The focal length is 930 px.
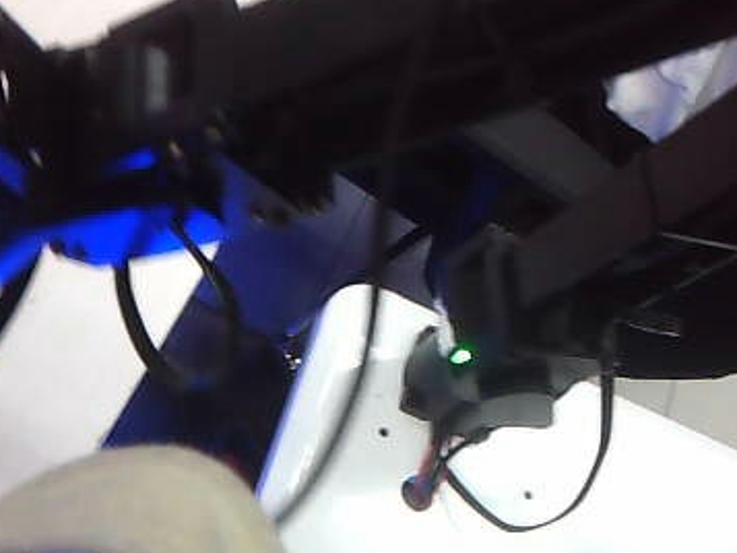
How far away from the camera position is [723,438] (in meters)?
1.583

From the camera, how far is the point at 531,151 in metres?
0.840

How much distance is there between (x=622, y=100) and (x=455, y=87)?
28.90 inches

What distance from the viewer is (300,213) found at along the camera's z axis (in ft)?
0.921

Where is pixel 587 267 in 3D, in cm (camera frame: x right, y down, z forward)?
(8.6, -0.4, 37.4)

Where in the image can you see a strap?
[98, 527]

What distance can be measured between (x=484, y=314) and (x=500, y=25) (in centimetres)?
20.9

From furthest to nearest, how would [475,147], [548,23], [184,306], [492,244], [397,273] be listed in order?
[397,273] > [475,147] > [184,306] > [492,244] > [548,23]

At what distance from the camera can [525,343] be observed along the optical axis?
408 millimetres

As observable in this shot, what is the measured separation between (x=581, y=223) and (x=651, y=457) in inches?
10.30

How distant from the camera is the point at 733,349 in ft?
3.013

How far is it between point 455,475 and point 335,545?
80mm

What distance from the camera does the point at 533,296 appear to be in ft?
1.318

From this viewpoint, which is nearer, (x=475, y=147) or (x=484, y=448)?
(x=484, y=448)

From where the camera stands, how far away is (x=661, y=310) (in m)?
0.382

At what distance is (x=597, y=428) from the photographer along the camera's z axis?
0.582 meters

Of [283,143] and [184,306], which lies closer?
[283,143]

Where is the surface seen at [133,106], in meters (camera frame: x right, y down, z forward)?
(-0.068, -0.049, 0.268)
